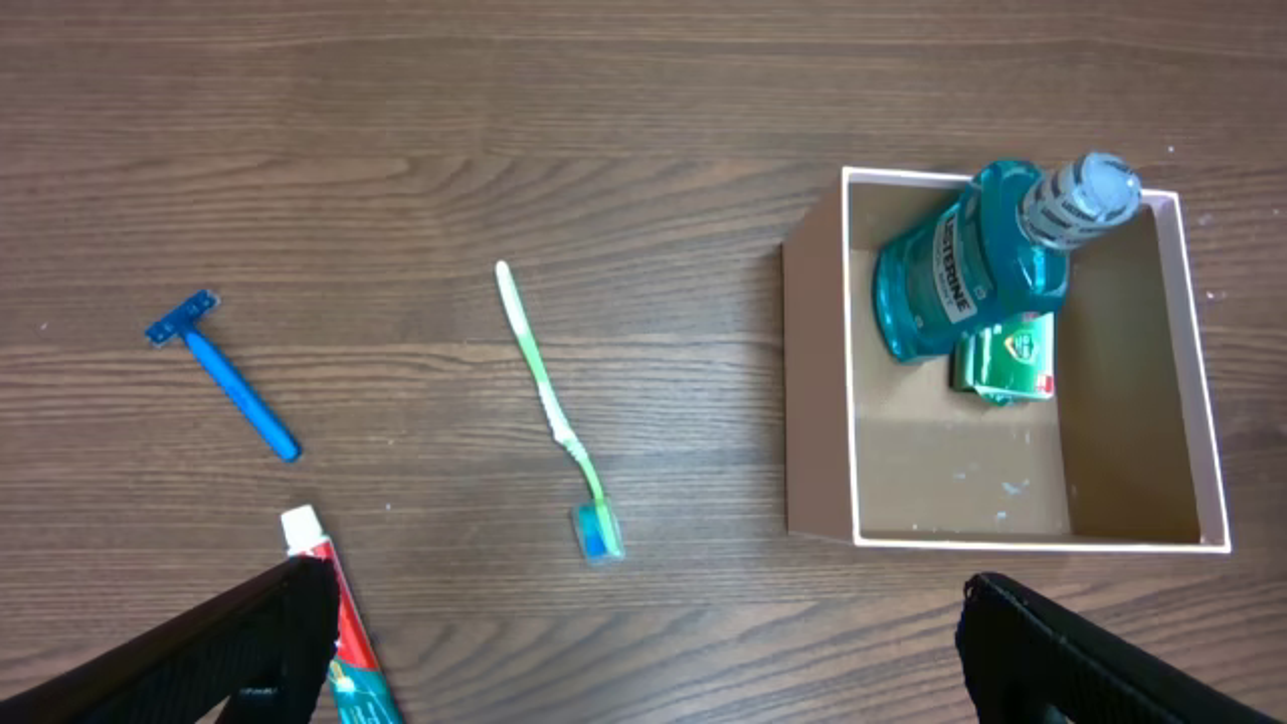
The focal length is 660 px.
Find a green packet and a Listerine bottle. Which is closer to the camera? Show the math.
Green packet: at (1002, 358), depth: about 39.3 cm
Listerine bottle: at (972, 270), depth: about 31.3 cm
Compare the depths: 31.3 < 39.3
Closer to the camera: Listerine bottle
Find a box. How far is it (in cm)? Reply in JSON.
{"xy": [928, 469], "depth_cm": 40.4}
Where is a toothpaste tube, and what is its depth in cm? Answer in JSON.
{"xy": [358, 686], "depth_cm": 33.8}
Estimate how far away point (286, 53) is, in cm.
42.1
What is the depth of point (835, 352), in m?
0.322
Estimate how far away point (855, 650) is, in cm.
38.0
